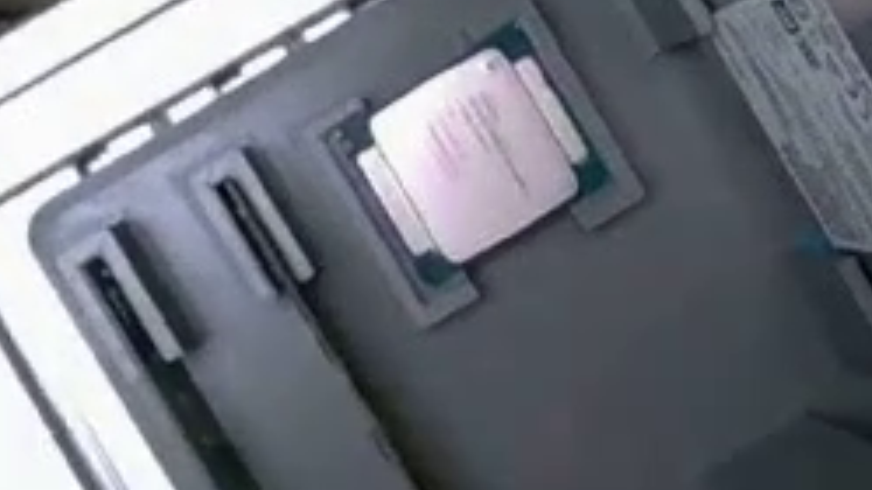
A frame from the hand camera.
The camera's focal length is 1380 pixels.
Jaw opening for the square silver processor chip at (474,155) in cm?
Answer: 4.9cm
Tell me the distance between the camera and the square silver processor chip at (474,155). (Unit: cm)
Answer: 33.0cm
